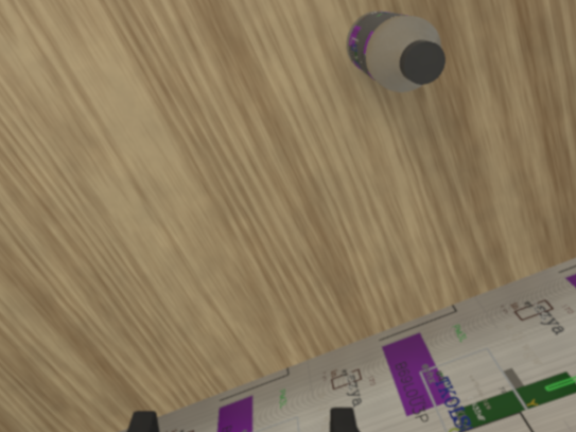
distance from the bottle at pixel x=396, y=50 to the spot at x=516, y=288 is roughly 24.1 inches
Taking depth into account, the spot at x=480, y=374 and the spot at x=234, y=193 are 18.3 inches apart.
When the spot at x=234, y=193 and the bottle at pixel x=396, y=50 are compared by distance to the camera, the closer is the bottle at pixel x=396, y=50.
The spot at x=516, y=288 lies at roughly 32.6 inches from the camera.
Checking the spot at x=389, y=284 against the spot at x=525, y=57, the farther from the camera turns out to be the spot at x=389, y=284.
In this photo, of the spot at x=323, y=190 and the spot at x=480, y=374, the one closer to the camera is the spot at x=323, y=190.
